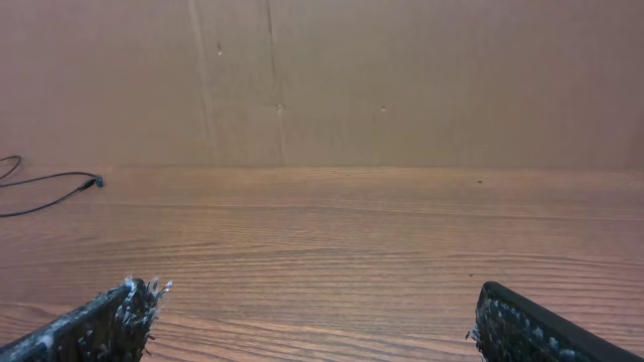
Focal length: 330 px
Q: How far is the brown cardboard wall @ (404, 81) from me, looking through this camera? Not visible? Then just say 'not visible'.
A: 0.561 m
